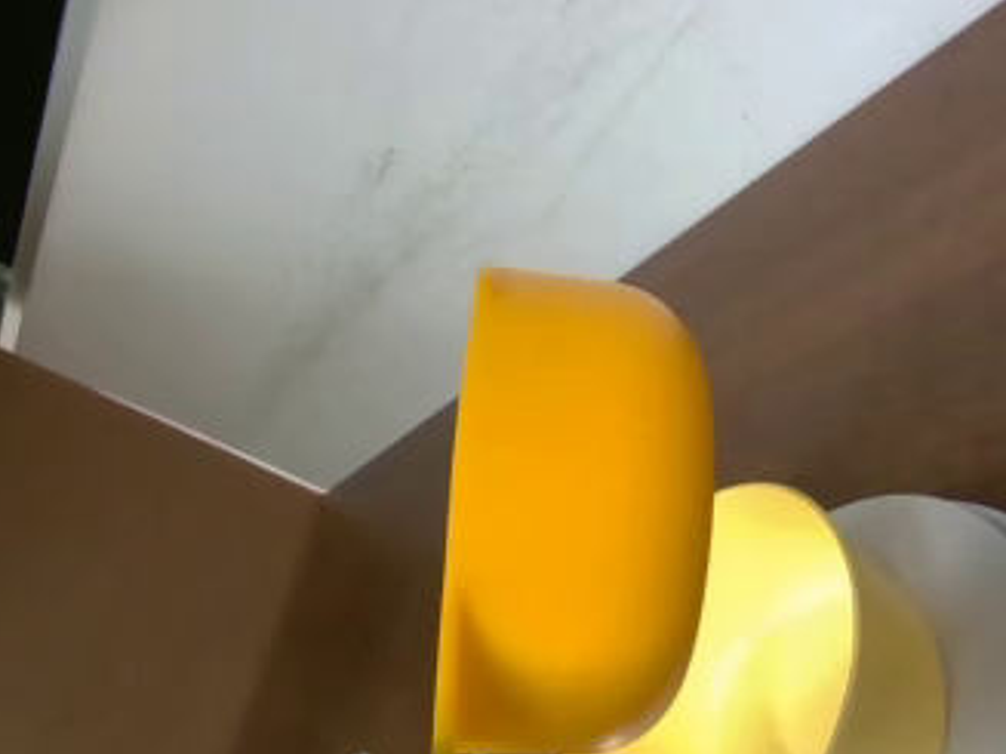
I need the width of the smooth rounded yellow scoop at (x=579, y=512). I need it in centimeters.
Just about 2.5 cm.
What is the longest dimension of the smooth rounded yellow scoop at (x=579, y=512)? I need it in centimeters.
My estimate is 4.8 cm.
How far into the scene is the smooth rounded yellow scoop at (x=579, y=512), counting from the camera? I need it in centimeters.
Somewhere near 9.4 cm.
